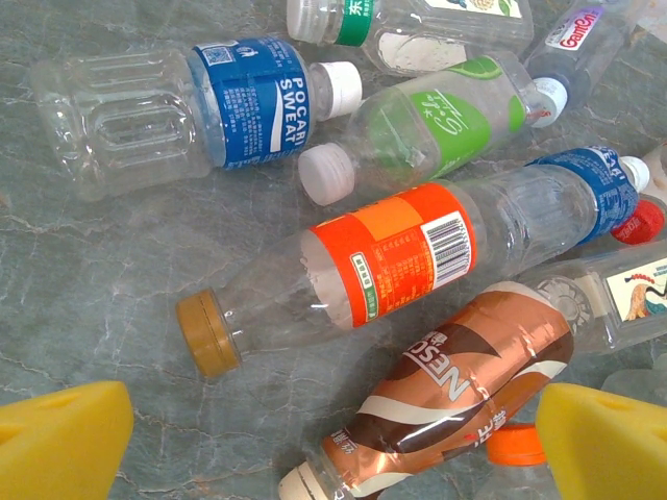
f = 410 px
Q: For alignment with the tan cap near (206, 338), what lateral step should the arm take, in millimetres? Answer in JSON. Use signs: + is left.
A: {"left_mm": 55}
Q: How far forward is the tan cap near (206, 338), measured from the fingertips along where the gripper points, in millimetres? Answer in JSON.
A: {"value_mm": 72}
